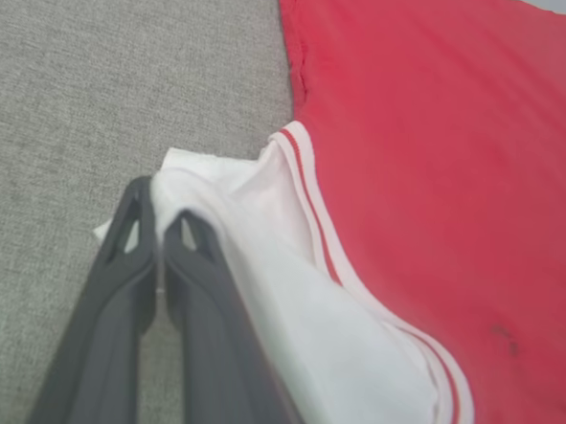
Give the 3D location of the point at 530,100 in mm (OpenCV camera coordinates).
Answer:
(143, -66, 303)

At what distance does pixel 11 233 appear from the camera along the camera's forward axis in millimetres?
142

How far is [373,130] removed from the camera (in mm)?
229

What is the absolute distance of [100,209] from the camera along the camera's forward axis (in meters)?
0.159

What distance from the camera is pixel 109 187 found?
16.4cm

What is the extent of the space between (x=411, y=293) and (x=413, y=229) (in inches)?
1.20

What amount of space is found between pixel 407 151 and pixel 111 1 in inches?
6.22

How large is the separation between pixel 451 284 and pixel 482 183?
0.218 ft

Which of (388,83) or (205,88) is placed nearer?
(205,88)

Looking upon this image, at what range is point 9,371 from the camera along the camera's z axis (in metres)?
0.129

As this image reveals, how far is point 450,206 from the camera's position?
0.757ft

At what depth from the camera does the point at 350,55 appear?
25.3 cm

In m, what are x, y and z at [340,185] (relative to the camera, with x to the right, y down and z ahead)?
(0.022, -0.011, 0.201)

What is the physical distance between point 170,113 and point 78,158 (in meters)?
0.046

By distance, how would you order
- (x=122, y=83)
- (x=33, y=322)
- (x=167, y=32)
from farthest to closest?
(x=167, y=32), (x=122, y=83), (x=33, y=322)

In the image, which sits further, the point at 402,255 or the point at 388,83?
the point at 388,83

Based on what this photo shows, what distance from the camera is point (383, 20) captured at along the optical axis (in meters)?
0.286

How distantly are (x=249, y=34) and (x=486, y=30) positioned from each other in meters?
0.178

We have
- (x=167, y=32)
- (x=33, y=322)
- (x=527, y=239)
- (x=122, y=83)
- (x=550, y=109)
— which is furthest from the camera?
(x=550, y=109)

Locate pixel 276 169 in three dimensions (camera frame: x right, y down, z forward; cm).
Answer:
(-0.3, -1.7, 18.7)

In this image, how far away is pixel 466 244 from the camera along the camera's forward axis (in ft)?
0.738

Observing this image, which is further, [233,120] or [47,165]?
[233,120]

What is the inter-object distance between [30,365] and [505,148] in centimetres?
24.7
